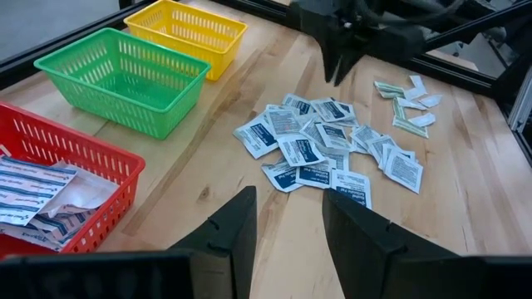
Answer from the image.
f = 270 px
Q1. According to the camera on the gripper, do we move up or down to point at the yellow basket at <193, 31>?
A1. Up

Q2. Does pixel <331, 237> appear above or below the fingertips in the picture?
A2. Below

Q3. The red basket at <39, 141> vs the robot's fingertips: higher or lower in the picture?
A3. Higher

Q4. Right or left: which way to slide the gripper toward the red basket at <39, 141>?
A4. Left

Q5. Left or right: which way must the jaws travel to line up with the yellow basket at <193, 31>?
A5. Left

